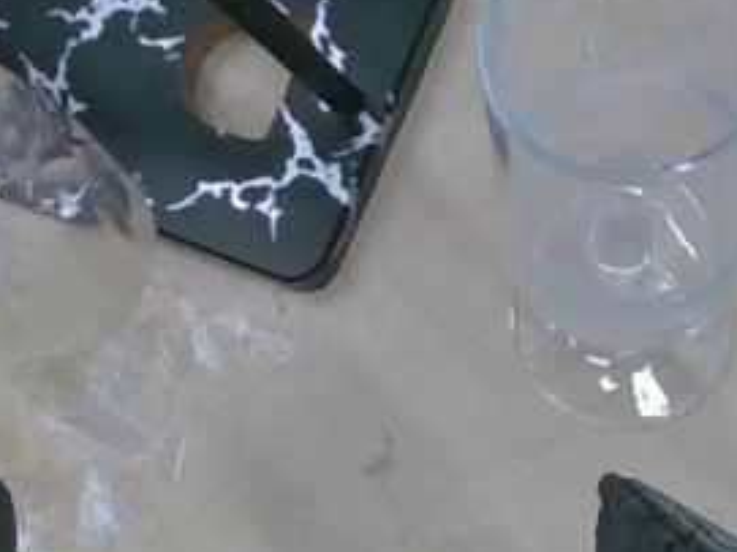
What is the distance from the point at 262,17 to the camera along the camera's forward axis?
0.37 metres

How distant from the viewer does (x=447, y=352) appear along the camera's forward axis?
42.6 cm

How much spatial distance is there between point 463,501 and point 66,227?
0.19 meters

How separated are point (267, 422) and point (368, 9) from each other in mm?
157

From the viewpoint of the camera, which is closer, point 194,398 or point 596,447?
point 596,447

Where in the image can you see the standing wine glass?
[635,164]

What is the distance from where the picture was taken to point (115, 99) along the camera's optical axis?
0.45m

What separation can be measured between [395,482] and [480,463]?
1.21 inches

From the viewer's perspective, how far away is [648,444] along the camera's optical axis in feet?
1.33

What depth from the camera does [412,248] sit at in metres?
0.44

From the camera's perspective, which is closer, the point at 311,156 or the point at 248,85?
the point at 311,156

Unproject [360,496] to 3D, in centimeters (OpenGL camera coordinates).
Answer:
(-0.4, -7.9, -42.0)

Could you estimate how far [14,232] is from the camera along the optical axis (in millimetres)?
274

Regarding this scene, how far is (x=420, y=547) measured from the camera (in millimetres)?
412

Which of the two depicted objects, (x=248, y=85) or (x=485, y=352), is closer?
(x=485, y=352)

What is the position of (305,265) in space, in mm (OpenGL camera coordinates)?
(-23, 4, -422)

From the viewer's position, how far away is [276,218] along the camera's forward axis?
16.87 inches

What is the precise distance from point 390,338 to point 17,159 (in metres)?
0.19
